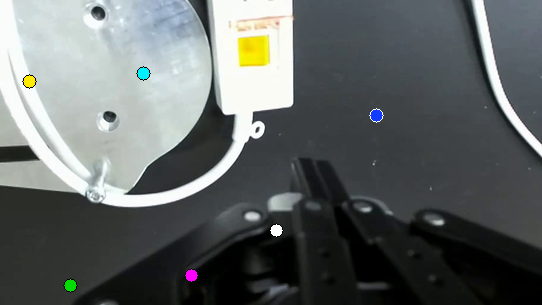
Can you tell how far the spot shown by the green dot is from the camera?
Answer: 364 millimeters.
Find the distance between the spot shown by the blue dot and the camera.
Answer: 361 millimeters.
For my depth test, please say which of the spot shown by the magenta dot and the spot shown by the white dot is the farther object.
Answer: The spot shown by the white dot.
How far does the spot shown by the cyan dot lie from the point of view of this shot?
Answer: 286 millimeters.
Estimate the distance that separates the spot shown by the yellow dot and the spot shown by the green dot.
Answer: 185 millimeters.
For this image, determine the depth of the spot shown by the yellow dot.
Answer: 271 millimeters.
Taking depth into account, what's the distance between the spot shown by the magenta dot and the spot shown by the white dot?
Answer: 36 millimeters.
